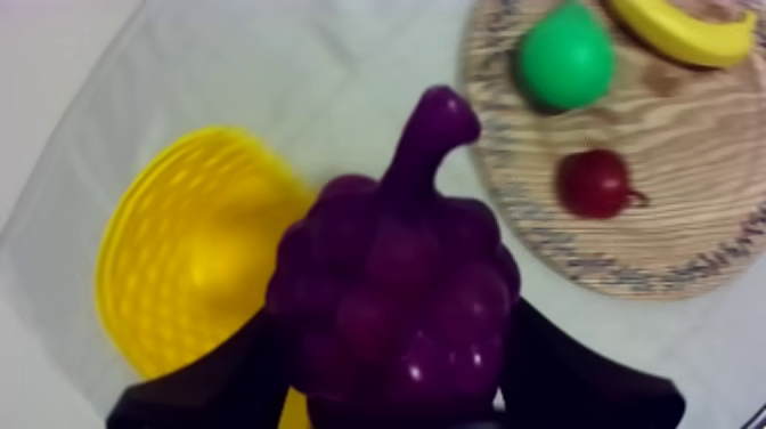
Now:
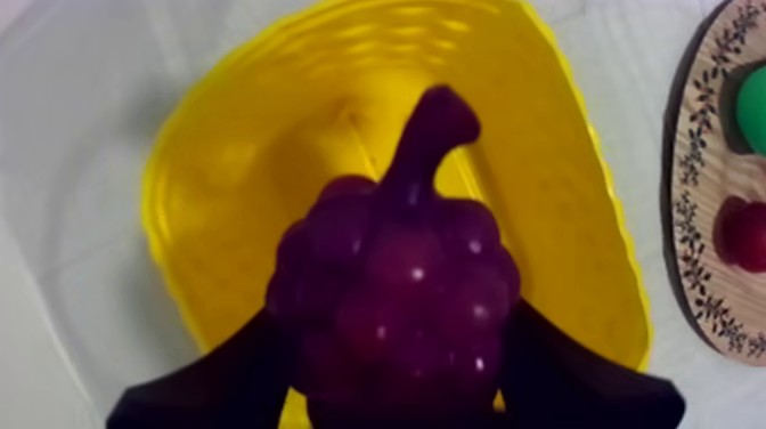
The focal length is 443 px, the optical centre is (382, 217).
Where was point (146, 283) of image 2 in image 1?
hidden
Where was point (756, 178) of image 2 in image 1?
[591, 127]
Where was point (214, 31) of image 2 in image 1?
hidden
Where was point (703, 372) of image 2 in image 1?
[625, 323]
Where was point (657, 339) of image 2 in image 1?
[549, 310]
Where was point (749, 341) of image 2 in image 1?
[660, 278]
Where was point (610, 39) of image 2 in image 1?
[388, 82]
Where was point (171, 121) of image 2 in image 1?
[97, 274]
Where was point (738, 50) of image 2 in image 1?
[512, 24]
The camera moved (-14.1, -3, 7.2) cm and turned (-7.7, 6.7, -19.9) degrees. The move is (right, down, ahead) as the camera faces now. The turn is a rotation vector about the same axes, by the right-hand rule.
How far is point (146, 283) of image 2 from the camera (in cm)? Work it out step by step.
Match in image 1: hidden, so can't triangulate
Estimated depth ≈ 31.2 cm
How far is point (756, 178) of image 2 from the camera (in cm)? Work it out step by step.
Match in image 1: (591, 127)
Lens distortion: too large to triangulate
Estimated depth ≈ 24.8 cm
